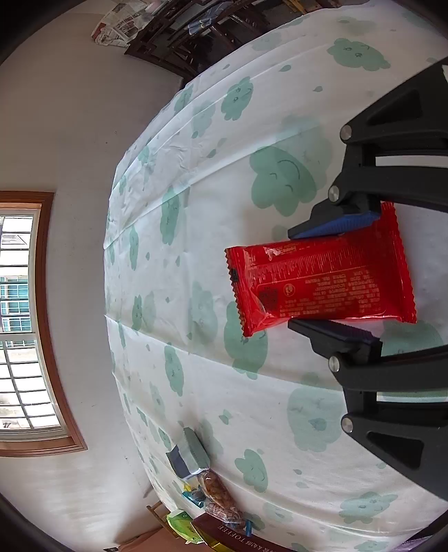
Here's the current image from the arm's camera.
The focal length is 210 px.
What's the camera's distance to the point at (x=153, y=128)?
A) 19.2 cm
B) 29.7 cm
B
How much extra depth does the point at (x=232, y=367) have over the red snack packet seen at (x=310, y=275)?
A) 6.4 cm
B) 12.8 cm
A
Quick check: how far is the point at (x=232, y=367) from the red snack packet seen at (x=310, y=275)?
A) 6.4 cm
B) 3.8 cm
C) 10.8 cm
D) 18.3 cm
C
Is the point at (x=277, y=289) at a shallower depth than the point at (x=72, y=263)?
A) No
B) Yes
B
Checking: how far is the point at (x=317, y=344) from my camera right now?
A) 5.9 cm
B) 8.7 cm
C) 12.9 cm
B
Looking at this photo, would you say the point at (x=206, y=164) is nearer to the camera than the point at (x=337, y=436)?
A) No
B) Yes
A
